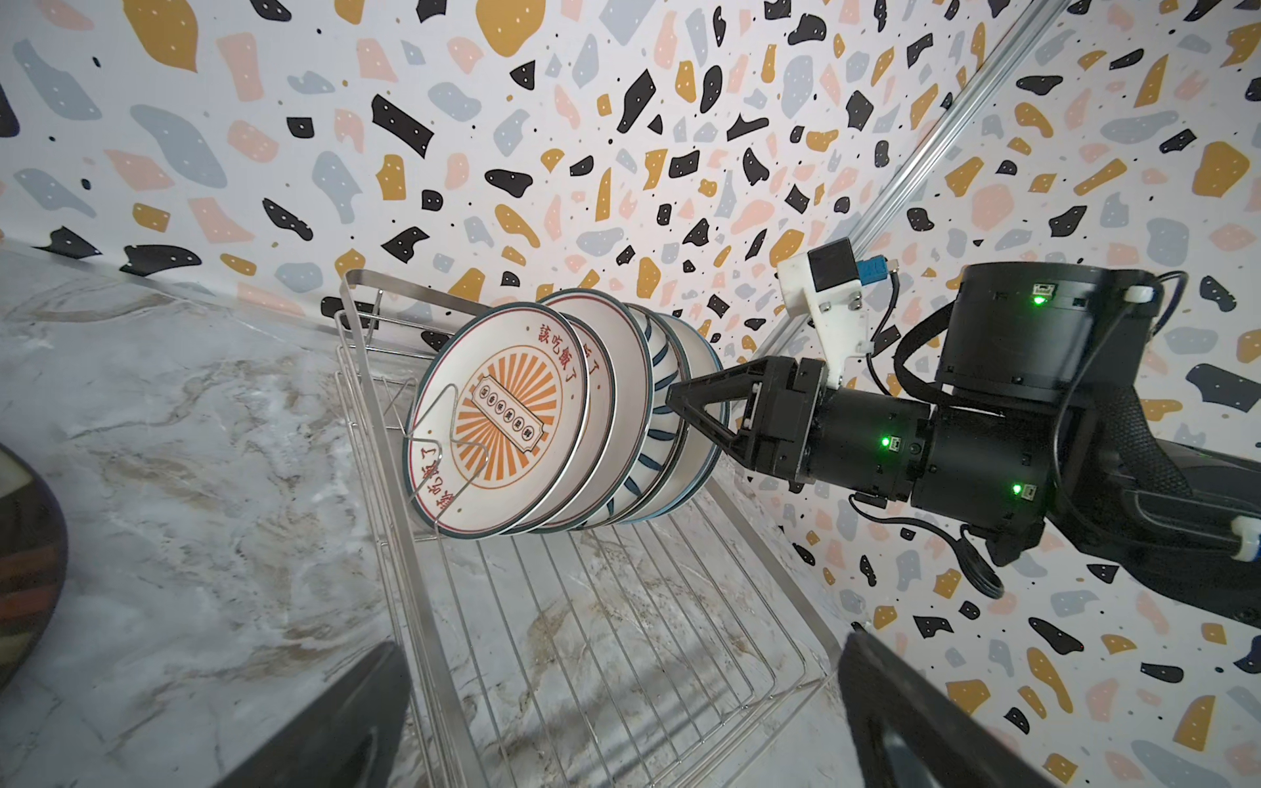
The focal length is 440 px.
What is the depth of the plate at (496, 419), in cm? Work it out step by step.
Actual size ≈ 17.9 cm
Edge pixels: (460, 537), (532, 304)
Size in pixels = √((532 − 460)² + (537 − 304)²) = 244 px
Distance from the camera = focal length × actual size / size in pixels = 440 × 17.9 / 244 = 32.3 cm
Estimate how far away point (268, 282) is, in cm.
43.8
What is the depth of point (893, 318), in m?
0.722
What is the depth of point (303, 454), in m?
0.338
